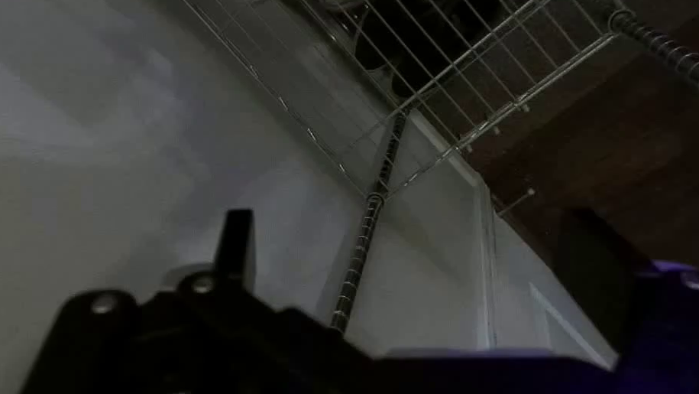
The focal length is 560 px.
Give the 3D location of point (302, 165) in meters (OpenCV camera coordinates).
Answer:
(-0.067, -0.045, 0.795)

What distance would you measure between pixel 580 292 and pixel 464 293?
811 millimetres

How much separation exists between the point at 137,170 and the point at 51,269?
0.154 meters

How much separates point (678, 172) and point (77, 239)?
1.391 metres

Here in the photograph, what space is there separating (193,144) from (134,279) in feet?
0.709

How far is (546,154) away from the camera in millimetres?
1430

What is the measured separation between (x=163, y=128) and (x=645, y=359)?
0.581 metres

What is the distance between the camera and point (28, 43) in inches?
20.67

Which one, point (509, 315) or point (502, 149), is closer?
point (509, 315)

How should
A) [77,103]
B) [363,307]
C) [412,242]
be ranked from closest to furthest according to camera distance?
[77,103] < [363,307] < [412,242]

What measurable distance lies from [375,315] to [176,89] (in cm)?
37.3

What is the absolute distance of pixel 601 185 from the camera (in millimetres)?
1450

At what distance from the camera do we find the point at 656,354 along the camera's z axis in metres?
0.093

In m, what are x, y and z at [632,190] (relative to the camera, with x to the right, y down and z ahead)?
(0.692, -0.018, 1.444)

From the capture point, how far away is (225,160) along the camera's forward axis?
0.660 m

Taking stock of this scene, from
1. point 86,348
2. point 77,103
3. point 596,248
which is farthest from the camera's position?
point 77,103

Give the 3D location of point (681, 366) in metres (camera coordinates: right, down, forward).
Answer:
(0.050, 0.026, 0.090)

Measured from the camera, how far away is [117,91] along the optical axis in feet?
1.915

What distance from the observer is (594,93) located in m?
1.340

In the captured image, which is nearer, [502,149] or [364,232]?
[364,232]

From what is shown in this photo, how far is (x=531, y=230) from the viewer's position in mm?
1527

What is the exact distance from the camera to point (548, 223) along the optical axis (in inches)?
59.67

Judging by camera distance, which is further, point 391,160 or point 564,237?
point 391,160
